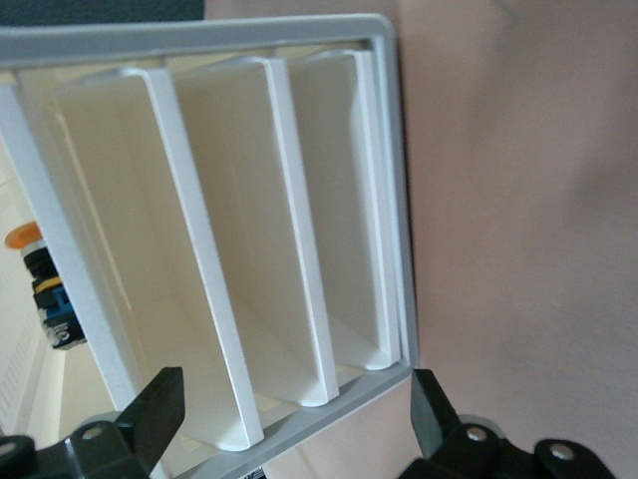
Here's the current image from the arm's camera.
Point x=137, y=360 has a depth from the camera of 23 centimetres.
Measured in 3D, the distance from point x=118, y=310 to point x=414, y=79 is 23 centimetres.
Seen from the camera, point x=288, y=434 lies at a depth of 28 centimetres.
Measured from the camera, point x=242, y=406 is 26 centimetres away.
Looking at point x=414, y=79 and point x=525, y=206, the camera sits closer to point x=525, y=206.
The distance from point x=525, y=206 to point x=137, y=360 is 24 centimetres.
